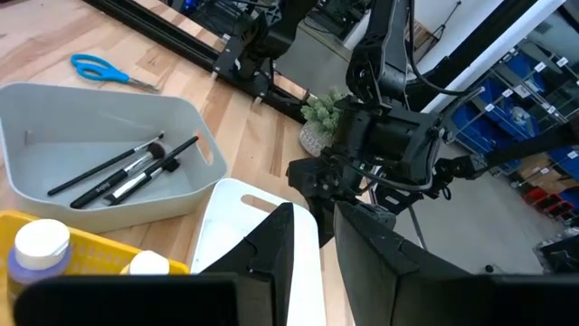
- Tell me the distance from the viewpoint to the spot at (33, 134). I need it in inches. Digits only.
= 12.4
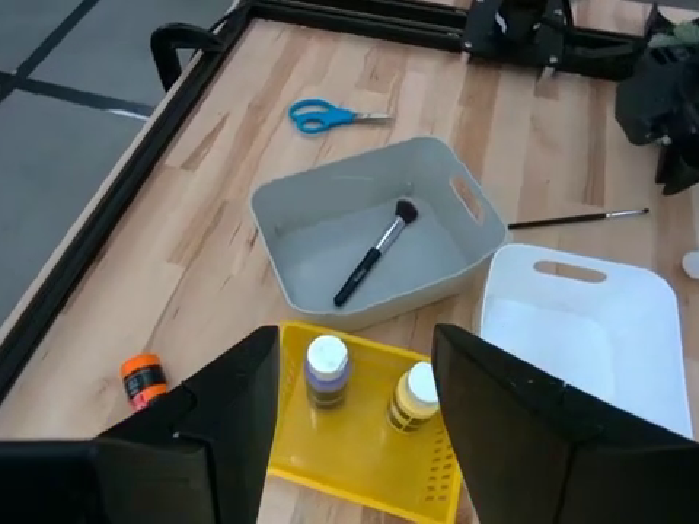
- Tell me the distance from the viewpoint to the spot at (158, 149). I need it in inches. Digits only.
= 21.2
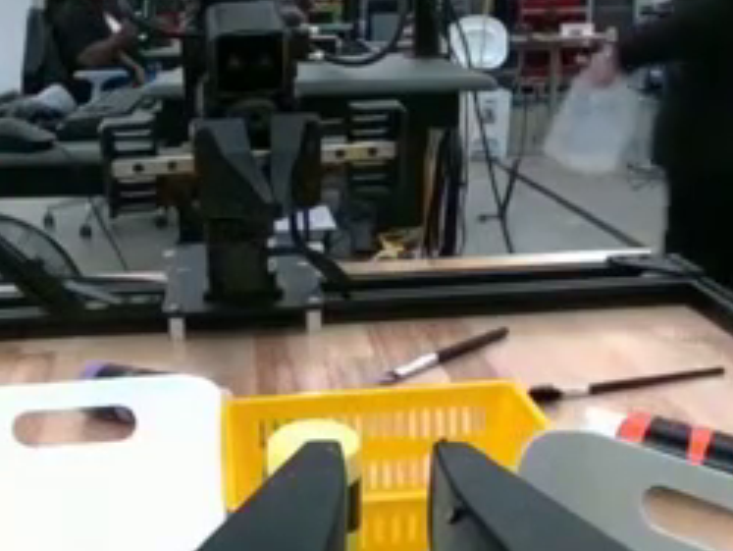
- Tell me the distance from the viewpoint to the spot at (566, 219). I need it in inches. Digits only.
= 190.3
